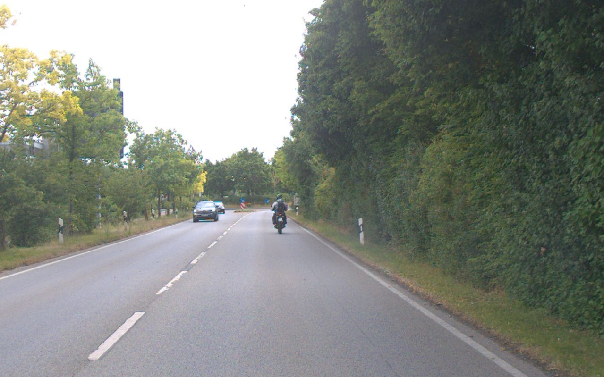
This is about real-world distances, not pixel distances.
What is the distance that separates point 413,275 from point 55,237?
17.1 m

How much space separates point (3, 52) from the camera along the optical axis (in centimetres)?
2215

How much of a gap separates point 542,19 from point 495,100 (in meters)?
2.38

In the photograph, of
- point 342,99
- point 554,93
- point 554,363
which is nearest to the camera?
point 554,363

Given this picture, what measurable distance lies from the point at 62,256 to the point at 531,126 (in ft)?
50.9

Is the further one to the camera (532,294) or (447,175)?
(447,175)

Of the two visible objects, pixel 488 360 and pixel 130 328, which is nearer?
pixel 488 360

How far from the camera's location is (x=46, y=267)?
17.9 meters

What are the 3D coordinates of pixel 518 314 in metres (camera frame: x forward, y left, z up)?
(9.90, -2.78, -1.55)

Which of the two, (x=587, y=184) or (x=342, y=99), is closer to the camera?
(x=587, y=184)

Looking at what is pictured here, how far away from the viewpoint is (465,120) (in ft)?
42.7

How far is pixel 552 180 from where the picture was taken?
31.8 feet

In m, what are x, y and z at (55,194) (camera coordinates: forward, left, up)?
(28.51, 9.31, -0.22)

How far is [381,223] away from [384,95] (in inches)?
198

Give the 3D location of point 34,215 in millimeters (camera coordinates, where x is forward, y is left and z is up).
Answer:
(25061, 8921, -865)

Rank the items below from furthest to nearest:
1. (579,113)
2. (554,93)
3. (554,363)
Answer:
(554,93) > (579,113) > (554,363)

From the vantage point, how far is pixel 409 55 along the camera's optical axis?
11.2 meters

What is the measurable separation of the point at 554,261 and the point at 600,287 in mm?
1185

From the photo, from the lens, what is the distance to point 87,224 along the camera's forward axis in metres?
32.5

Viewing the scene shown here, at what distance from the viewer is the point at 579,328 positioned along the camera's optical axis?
9074 mm

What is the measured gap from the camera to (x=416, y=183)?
1776cm

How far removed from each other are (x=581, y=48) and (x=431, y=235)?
9986 mm

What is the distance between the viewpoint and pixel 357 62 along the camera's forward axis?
2095 centimetres
